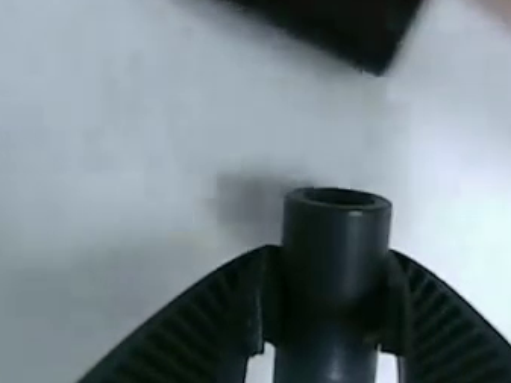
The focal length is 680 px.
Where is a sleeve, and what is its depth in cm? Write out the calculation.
Pixel: (334, 295)
Edges: (283, 297), (386, 303)
Size in the image = sqrt((386 - 283)^2 + (303 - 297)^2) = 103 px
Physical size: about 1.8 cm
Depth = focal length * physical size / size in the image = 680 * 1.8 / 103 = 11.9 cm
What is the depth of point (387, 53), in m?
0.109
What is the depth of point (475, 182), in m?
0.131
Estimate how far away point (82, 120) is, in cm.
12.8
